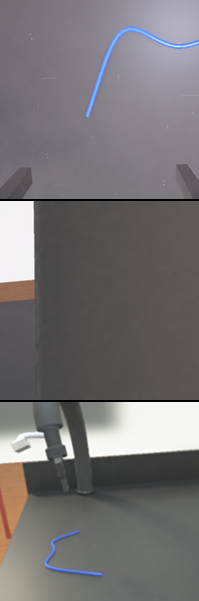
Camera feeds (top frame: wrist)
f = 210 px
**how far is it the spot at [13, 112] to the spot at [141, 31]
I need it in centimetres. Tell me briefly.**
roughly 30.3 centimetres

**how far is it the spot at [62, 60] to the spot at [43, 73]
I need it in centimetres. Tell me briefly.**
roughly 4.6 centimetres

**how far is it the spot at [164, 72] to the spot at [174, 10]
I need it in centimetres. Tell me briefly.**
roughly 8.5 centimetres

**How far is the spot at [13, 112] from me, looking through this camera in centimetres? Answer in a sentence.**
I'd estimate 44.6 centimetres.

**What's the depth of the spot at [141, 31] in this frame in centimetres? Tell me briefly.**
Approximately 28.4 centimetres.

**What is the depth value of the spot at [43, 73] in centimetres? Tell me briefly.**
Maybe 38.2 centimetres.

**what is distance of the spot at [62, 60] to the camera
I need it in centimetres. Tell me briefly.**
Close to 35.8 centimetres.

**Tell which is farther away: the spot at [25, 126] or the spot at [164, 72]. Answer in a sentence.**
The spot at [25, 126] is the farther one.

